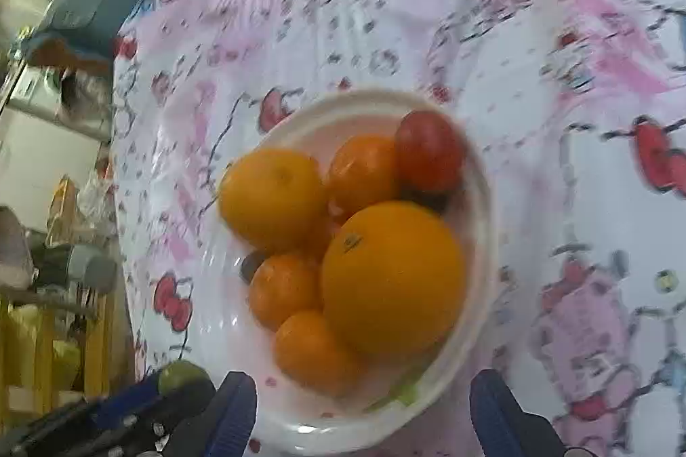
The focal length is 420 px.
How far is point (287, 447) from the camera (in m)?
0.187
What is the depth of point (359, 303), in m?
0.157
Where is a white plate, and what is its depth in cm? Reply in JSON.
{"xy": [301, 422], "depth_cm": 19.8}
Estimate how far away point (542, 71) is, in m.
0.169
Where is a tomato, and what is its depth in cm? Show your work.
Position in the image: (430, 144)
Endpoints: (396, 152), (464, 152)
Size in pixels = 464 - 396 = 68 px
True size ≈ 2.9 cm
Depth = focal length × true size / size in pixels = 420 × 2.9 / 68 = 17.9 cm
